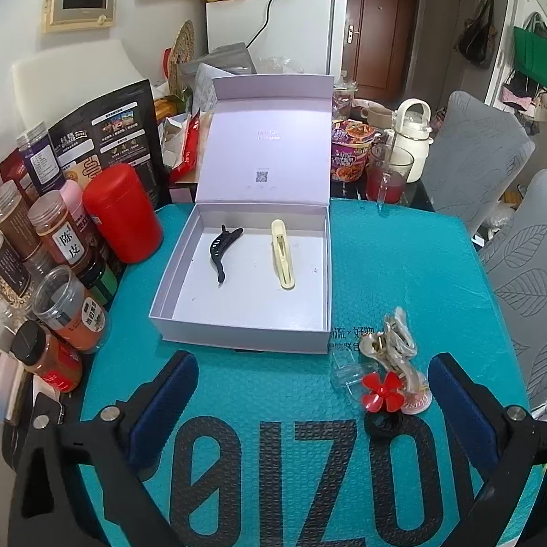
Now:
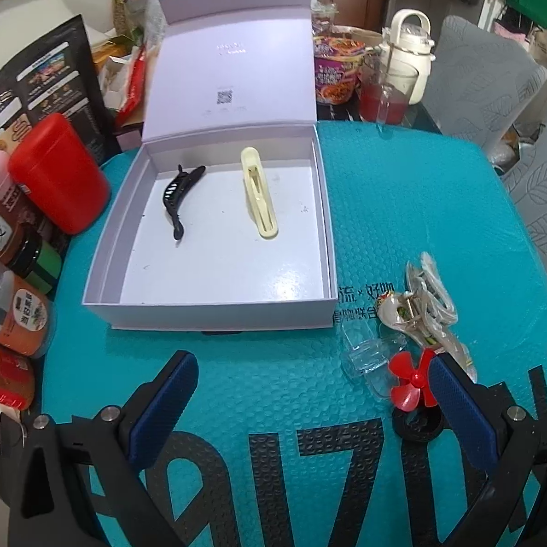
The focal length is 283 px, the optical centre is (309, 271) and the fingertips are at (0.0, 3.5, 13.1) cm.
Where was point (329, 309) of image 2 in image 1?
[325, 340]
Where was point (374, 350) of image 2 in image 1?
[355, 372]
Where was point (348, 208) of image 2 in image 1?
[347, 270]
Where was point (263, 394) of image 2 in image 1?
[273, 394]
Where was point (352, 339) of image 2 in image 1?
[340, 363]
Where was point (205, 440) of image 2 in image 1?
[226, 423]
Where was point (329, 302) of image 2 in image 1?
[325, 334]
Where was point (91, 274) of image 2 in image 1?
[156, 297]
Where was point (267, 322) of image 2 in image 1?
[280, 346]
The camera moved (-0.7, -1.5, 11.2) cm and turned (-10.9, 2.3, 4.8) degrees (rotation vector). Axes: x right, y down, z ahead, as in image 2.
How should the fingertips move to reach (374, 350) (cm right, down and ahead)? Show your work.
In image 1: (355, 372)
Lens distortion: small
Without the rotation = (355, 372) rotated by (10.9, -2.3, -4.8) degrees = (347, 311)
Shift in y = 311 − 350 = -39 px
Pixels from centre = 311 − 271 = 40 px
Depth = (focal length × move down − pixels from centre × move ahead) ÷ shift = (283 × (-1.5) − 40 × 11.2) ÷ (-39) = (-424.5 − 448) ÷ (-39) = -872.5 ÷ (-39) = 22.4 cm
Right of the camera ≈ 5.4 cm
Down from the camera ≈ 6.5 cm
From the fingertips = (right, down, depth) − fingertips = (5.4, 6.5, 22.4) − (0.0, 3.5, 13.1) = (5.4, 3.0, 9.3) cm
Is that point where the fingertips would close? no
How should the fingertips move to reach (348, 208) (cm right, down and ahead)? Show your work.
In image 1: (347, 270)
Lens distortion: too large to triangulate
Estimated depth ≈ 31.0 cm
Right of the camera ≈ 4.3 cm
Down from the camera ≈ -7.1 cm
From the fingertips = (right, down, depth) − fingertips = (4.3, -7.1, 31.0) − (0.0, 3.5, 13.1) = (4.3, -10.6, 17.9) cm
Is that point where the fingertips would close? no
